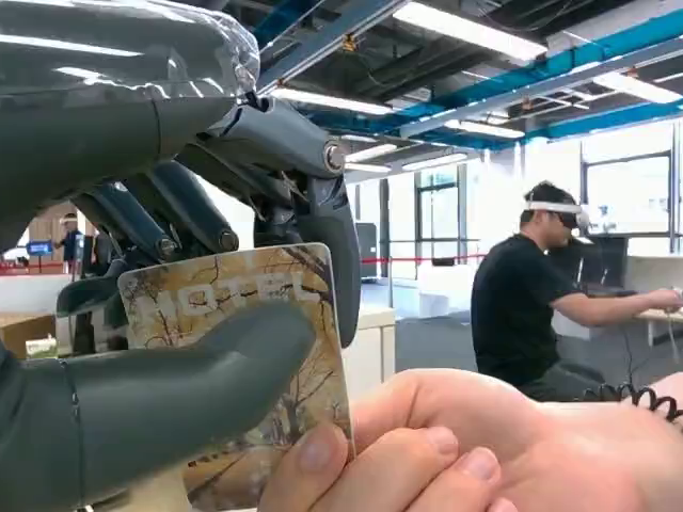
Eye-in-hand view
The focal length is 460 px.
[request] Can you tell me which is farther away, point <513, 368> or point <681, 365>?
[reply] point <681, 365>
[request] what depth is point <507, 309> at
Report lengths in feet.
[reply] 5.7 ft
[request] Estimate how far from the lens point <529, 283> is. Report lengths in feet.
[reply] 5.5 ft
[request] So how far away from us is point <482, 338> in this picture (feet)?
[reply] 5.9 ft
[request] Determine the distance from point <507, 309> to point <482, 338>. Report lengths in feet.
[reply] 0.5 ft
